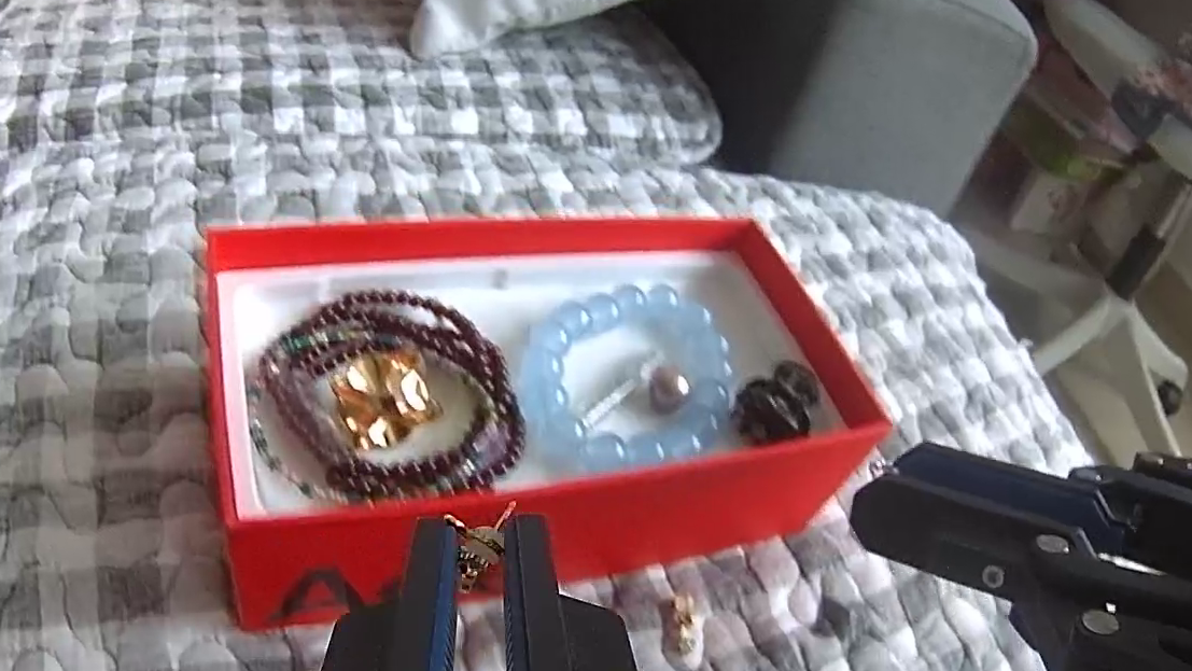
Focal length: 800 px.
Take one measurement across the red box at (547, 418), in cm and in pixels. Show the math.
True size: about 10.7 cm
Edges: (519, 218), (571, 581)
Size in pixels = sqrt((571 - 519)^2 + (581 - 218)^2) = 367 px
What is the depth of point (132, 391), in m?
0.232
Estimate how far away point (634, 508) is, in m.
0.191
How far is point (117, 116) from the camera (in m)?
0.362
